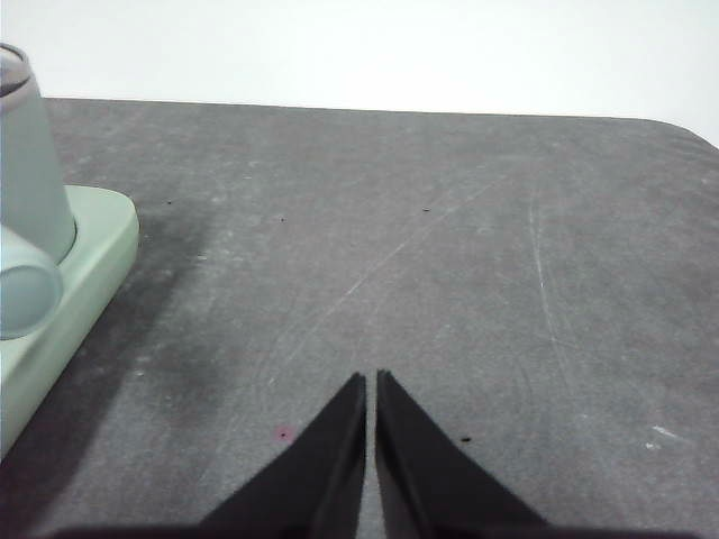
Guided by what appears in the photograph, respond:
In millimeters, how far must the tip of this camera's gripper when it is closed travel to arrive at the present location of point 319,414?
27

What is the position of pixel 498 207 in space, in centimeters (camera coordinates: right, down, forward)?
(11.8, -5.5, 46.0)

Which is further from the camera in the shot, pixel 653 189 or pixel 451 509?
pixel 653 189

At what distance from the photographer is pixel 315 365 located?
28.6 centimetres

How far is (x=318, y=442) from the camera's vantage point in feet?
0.28

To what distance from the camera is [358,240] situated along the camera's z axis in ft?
1.31

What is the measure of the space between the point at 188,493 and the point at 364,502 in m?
0.08

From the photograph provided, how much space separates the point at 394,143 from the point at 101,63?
1.303ft

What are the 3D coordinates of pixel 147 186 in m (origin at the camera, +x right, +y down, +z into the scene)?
(-0.200, -0.074, 0.461)

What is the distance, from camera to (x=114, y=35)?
0.64 m

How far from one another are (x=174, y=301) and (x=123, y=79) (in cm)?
47.2

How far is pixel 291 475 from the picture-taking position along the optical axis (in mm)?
77

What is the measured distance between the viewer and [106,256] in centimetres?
27.7

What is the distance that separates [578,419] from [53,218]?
28.7 cm

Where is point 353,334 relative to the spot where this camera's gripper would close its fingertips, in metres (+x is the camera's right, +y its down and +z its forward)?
(-0.010, 0.011, 0.187)

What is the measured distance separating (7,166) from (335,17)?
49.3 cm

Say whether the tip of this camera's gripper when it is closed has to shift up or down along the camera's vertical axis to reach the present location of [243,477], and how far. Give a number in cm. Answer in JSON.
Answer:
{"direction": "down", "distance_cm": 6.4}

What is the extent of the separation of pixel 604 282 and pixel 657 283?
0.128ft

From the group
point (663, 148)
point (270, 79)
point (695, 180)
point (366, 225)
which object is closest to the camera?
point (366, 225)

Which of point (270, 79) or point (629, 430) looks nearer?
point (629, 430)

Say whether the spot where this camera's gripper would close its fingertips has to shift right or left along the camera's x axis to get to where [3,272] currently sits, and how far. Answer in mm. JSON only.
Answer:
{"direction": "left", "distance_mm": 109}

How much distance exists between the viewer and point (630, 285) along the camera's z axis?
0.37 metres

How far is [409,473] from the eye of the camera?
0.255 feet

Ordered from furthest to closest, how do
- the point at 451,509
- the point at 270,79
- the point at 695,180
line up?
the point at 270,79
the point at 695,180
the point at 451,509

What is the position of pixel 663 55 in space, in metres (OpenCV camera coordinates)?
(0.370, -0.268, 0.638)

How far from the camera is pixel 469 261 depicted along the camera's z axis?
383 millimetres

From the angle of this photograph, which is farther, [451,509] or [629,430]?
[629,430]
